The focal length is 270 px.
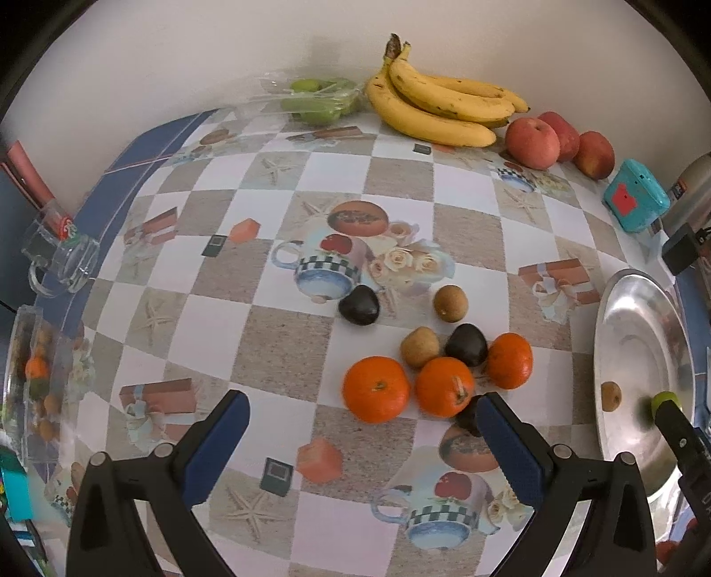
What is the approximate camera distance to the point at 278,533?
134mm

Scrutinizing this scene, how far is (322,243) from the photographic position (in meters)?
0.22

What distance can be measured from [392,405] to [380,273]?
0.337ft

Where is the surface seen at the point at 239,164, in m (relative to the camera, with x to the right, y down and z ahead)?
(-0.140, -0.172, 0.261)

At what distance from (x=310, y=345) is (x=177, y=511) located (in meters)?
0.15

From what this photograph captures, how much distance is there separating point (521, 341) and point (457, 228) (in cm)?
11.5

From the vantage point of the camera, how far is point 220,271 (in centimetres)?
21.1

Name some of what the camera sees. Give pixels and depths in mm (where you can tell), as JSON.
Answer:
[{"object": "clear glass mug", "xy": [59, 262]}, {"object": "clear bag", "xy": [317, 100]}, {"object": "glossy tablecloth", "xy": [284, 355], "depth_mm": 183}]

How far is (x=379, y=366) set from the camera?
0.491 feet

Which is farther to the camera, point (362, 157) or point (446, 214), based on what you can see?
point (362, 157)

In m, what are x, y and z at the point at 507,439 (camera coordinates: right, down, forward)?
(0.052, 0.044, 0.078)

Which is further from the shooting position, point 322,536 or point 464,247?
point 464,247

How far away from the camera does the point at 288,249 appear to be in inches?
8.54

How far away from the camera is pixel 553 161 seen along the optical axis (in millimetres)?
235

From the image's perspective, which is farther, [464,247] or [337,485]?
[464,247]

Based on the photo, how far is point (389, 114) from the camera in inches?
10.12

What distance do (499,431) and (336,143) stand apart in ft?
1.03

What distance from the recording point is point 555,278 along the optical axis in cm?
20.1
